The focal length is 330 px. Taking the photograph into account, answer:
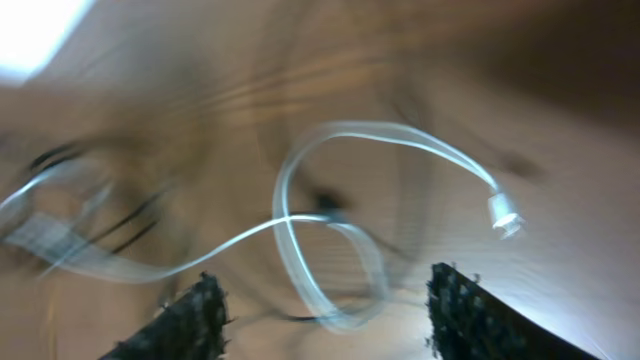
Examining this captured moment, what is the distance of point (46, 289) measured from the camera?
0.764 meters

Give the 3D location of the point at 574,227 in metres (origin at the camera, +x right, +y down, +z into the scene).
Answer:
(0.139, 0.026, 0.174)

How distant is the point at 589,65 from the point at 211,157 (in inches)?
13.21

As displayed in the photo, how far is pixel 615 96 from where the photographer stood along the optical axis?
16.3 centimetres

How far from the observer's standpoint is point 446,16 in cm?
21.2

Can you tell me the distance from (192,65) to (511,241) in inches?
14.83

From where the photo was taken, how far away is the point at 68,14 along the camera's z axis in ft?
2.071

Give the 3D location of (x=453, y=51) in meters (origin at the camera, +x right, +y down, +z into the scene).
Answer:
(0.089, -0.083, 0.210)

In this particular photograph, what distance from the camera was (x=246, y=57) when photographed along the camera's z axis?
0.332 metres

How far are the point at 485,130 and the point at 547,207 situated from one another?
5.6cm

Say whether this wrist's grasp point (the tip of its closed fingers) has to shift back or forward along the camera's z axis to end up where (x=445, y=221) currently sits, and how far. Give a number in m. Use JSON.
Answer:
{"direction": "forward", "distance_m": 0.121}

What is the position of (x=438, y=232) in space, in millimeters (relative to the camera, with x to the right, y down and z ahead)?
(82, 36, 219)

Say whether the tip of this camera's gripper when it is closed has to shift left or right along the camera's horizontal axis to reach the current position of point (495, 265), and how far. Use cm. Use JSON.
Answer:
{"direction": "right", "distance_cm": 11.0}

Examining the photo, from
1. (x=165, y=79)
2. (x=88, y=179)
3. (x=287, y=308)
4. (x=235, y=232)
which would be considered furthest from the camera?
(x=88, y=179)

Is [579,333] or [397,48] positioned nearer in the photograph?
[579,333]

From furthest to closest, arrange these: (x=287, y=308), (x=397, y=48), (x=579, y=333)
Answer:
(x=287, y=308) → (x=397, y=48) → (x=579, y=333)

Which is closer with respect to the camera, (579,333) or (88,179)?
(579,333)

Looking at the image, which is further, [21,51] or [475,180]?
[21,51]

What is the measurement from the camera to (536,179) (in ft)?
0.603

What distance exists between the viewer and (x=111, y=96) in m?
0.541

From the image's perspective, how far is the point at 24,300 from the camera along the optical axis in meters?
0.733

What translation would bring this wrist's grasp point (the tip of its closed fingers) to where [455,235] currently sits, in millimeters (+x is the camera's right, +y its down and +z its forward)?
(91, 2, 117)

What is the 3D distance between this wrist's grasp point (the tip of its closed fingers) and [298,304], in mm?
219

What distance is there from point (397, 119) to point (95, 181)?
59.3cm

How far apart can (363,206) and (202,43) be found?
0.915 feet

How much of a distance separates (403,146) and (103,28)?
1.932ft

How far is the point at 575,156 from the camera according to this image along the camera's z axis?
0.568ft
